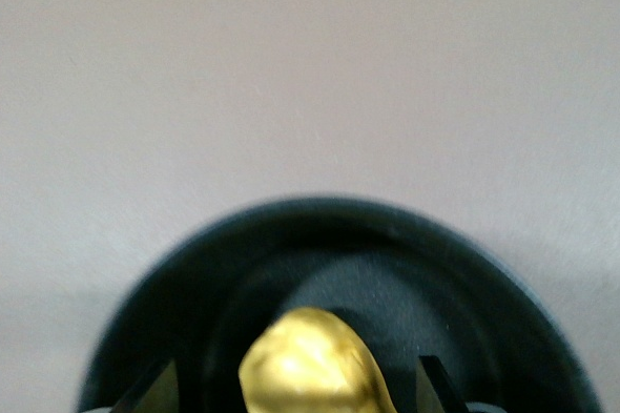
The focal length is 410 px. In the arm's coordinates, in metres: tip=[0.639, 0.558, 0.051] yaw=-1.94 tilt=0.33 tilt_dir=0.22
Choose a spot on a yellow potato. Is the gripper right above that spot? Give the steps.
Yellow potato: pixel (323, 389)
Spot straight below the gripper: (297, 364)
Gap right in the image ≈ 0.011 m
Gap up in the image ≈ -0.007 m
Image right, in the arm's axes = (cos(yaw), sin(yaw)) = (cos(-1.94), sin(-1.94)) = (-0.361, -0.933)
Image up, in the arm's axes = (-sin(yaw), cos(yaw)) = (0.933, -0.361)
Move = gap right × image right + gap up × image up = 0.011 × (-0.361, -0.933) + (-0.007) × (0.933, -0.361) = (-0.011, -0.008) m
Target = tip + move = (0.639, 0.558) + (-0.011, -0.008) = (0.628, 0.550) m
Distance to move = √((-0.011)² + (-0.008)²) = 0.014 m
Lined up (within 0.02 m)? 0.014 < 0.02, so yes
